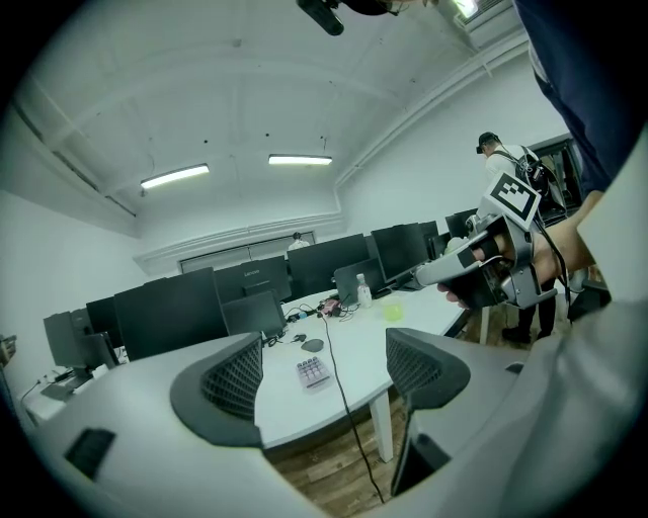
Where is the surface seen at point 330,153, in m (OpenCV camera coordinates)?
(0.126, -2.459, 3.210)

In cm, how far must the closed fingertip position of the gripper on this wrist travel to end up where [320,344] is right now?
55.9

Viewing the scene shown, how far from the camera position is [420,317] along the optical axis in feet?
1.954

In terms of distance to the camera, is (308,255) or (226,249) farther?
(226,249)

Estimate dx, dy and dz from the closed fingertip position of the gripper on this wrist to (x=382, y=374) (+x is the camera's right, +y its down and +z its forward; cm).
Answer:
(15.7, 29.0, 25.3)

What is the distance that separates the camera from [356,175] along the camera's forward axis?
353.6 cm

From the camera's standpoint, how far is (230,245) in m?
3.332

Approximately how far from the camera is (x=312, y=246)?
1.162 metres

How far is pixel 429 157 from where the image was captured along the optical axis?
1.939 metres

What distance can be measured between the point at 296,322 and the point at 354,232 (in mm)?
3505

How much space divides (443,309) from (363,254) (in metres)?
0.691

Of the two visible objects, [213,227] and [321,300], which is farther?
[213,227]

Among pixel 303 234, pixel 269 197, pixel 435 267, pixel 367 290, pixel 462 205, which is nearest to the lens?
pixel 435 267

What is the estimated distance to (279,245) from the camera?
413.5cm

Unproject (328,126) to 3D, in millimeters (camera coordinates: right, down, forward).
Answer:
(64, -2530, 2439)

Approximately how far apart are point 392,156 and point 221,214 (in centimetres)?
387.3

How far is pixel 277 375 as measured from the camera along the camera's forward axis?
17.58 inches

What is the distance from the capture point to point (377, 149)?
8.758 feet

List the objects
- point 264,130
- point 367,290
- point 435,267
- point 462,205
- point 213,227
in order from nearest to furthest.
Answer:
1. point 435,267
2. point 367,290
3. point 462,205
4. point 264,130
5. point 213,227

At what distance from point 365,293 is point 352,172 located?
352.2 centimetres

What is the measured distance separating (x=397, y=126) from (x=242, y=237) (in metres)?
3.832

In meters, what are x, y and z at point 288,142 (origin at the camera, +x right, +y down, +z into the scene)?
(-0.743, -2.299, 2.588)

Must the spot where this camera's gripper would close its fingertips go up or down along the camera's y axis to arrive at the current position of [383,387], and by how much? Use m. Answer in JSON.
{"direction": "down", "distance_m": 0.306}

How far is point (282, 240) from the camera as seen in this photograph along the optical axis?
4181 mm

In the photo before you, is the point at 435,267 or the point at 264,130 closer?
the point at 435,267

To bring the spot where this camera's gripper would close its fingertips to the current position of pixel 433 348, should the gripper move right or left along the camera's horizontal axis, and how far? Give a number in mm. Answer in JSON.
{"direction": "right", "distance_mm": 41}

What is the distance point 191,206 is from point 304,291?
142.22 inches
